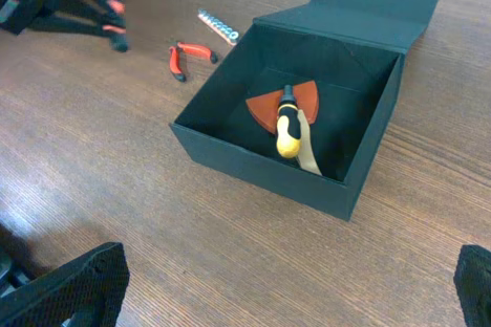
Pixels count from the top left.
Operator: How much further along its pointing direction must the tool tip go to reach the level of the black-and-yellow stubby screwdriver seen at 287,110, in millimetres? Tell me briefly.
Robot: 298mm.
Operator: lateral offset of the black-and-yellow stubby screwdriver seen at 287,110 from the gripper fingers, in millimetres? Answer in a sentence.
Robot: I'd say 5mm to the left.
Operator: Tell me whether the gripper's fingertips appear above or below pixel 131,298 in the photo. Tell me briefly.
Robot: In the photo, the gripper's fingertips are above pixel 131,298.
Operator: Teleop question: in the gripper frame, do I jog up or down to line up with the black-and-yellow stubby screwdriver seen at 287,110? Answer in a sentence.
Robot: The gripper should go down.
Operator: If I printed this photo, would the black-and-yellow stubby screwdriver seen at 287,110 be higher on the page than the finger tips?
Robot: Yes.
